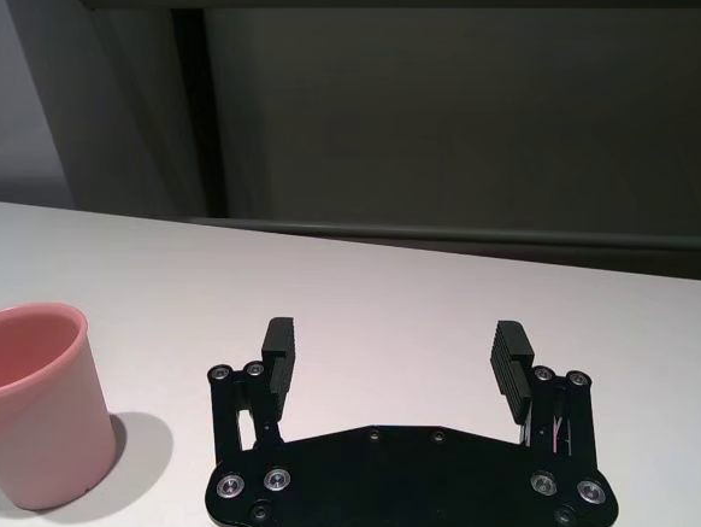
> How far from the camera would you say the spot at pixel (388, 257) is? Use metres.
0.452 m.
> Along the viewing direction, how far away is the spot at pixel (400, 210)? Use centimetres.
94.9 cm.
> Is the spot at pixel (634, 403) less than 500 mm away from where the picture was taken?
Yes.
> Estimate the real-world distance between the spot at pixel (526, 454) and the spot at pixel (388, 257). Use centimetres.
34.7 cm.
